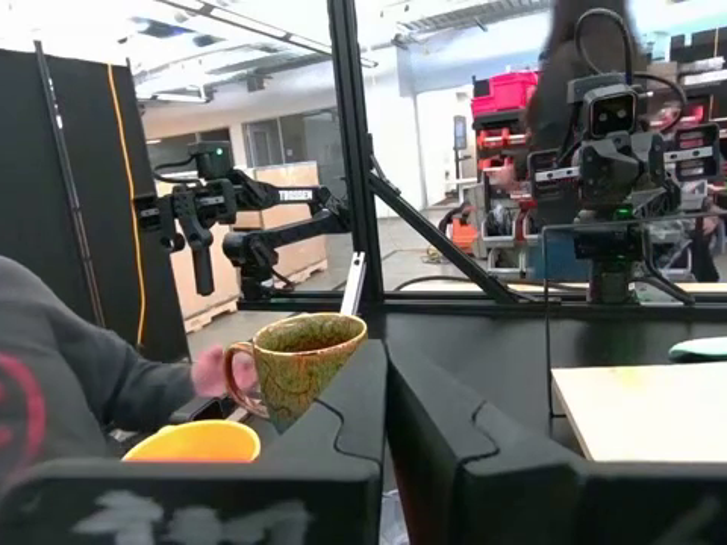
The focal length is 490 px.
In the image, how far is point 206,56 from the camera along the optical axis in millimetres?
4588

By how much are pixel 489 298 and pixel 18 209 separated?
2.31m

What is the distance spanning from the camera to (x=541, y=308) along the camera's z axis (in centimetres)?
74.6

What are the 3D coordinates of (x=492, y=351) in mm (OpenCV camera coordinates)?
(164, 102, 635)

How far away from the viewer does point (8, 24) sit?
128.35 inches

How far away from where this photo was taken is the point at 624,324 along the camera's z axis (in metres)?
0.68

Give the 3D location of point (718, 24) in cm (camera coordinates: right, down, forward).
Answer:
(255.9, -179.0, 368.4)

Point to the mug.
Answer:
(300,364)

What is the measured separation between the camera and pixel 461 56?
4579 mm

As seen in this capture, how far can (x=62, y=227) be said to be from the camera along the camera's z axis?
2.37 metres

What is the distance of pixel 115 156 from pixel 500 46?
11.445 ft

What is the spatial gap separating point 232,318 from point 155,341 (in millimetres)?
991

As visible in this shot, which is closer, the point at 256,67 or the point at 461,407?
the point at 461,407

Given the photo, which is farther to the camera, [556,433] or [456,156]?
[456,156]

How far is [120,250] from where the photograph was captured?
2.65 m

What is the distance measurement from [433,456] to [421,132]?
492.5cm

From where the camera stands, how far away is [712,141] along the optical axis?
1.755ft

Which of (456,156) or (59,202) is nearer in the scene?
(59,202)
